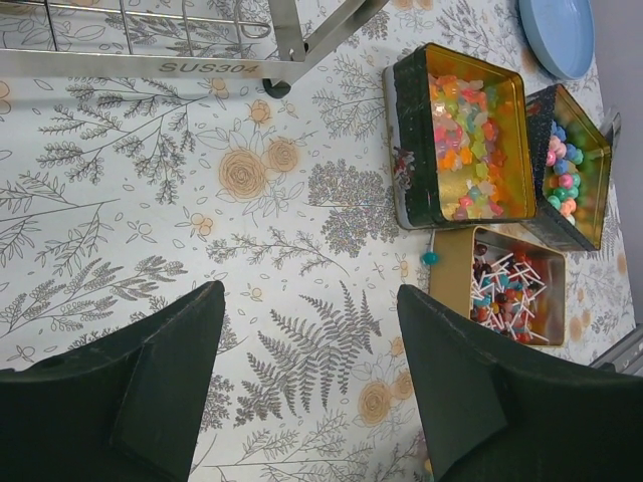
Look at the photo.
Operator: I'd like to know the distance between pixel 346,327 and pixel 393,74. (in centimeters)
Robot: roughly 24.8 cm
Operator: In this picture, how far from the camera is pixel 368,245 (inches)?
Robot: roughly 14.7 in
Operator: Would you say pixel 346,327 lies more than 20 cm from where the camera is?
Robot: yes
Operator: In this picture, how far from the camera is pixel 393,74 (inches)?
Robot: roughly 15.2 in
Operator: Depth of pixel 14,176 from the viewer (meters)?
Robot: roughly 0.228 m
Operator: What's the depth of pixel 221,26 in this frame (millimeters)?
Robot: roughly 304 mm
